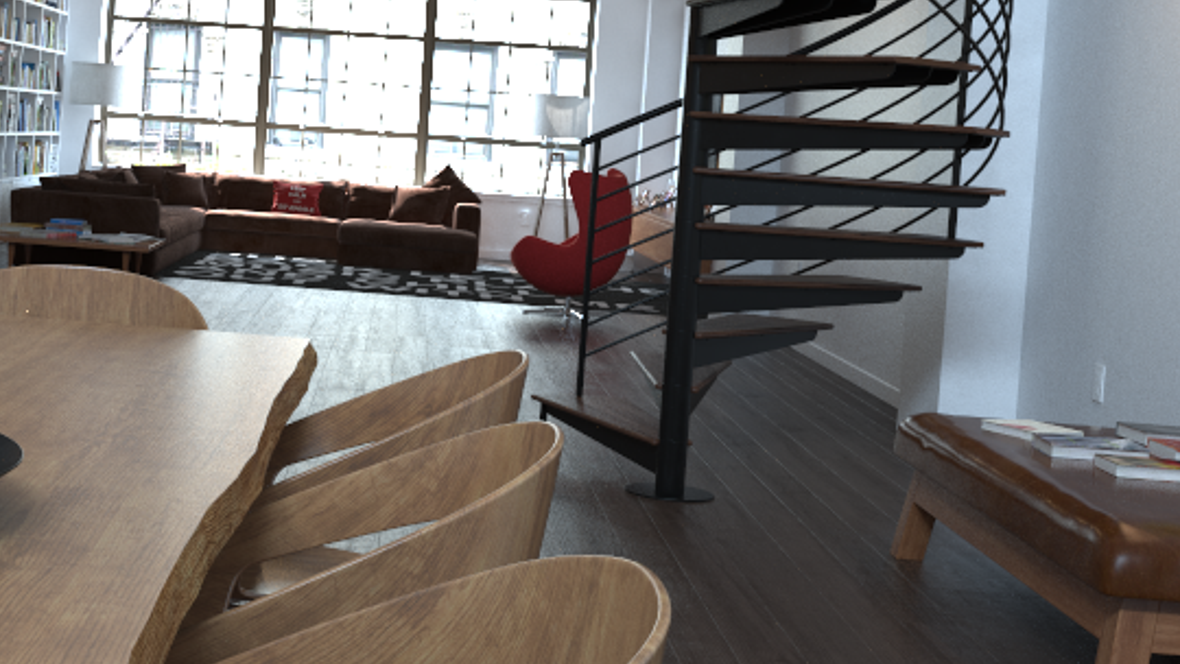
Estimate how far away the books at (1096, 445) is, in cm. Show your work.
Edges: (1033, 447), (1145, 447)
True size ≈ 29.1 cm
Apparent size = 1145 - 1033 = 112 px
Focal length ≈ 1940 px
Depth = focal length × true size / apparent size = 1940 × 29.1 / 112 = 504.1 cm
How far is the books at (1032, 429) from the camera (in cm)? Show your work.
Edges: (980, 427), (1084, 433)
True size ≈ 29.0 cm
Apparent size = √((1084 - 980)² + (433 - 427)²) = 104 px
Depth = focal length × true size / apparent size = 1940 × 29.0 / 104 = 541.0 cm
